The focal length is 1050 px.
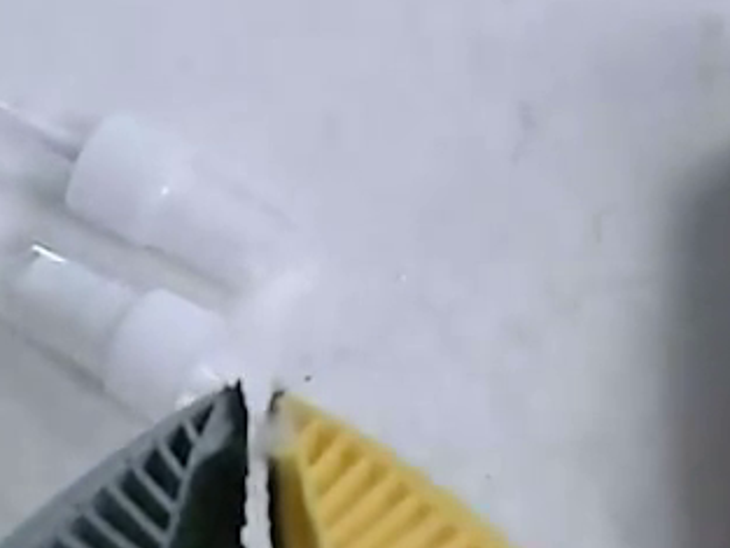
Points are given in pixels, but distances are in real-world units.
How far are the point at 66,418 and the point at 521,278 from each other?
9.9 cm

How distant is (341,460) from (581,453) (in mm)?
96

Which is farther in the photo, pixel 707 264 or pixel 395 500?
pixel 707 264

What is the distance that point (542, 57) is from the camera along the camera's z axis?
256 millimetres

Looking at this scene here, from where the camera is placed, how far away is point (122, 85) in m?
0.245

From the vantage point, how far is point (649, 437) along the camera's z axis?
214 millimetres

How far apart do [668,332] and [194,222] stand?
10.3 centimetres

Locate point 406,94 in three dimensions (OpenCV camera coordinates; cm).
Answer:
(1.0, -4.2, 24.8)

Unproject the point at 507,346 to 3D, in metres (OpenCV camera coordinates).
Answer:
(0.029, 0.015, 0.220)

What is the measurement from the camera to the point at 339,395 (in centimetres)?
21.2

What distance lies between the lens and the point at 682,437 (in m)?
0.214

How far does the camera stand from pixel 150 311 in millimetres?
212

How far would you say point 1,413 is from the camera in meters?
0.206

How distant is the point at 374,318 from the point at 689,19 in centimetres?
11.5

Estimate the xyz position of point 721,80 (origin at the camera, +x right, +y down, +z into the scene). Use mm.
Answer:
(85, -46, 256)

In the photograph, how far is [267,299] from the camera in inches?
8.69

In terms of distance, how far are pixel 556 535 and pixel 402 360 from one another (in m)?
0.045

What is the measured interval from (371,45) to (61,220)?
0.279 feet

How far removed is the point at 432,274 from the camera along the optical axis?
0.743 feet

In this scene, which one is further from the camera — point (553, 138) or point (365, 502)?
point (553, 138)

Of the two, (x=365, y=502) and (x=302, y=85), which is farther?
(x=302, y=85)
